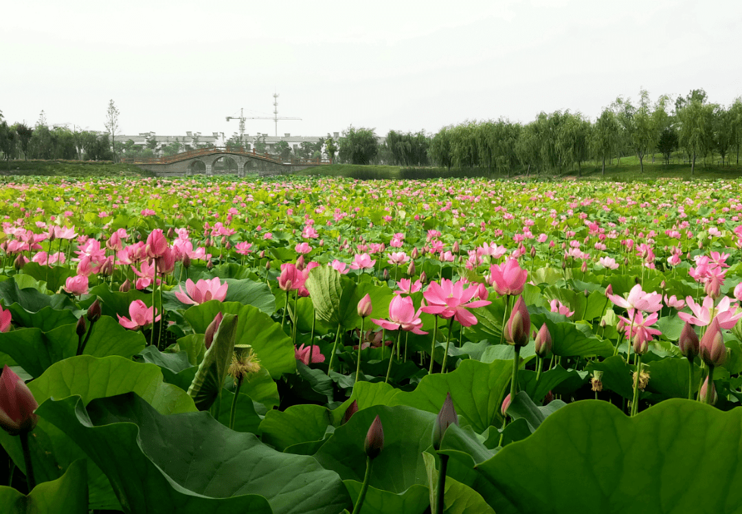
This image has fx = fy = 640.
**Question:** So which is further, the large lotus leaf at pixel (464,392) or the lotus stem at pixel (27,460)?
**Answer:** The large lotus leaf

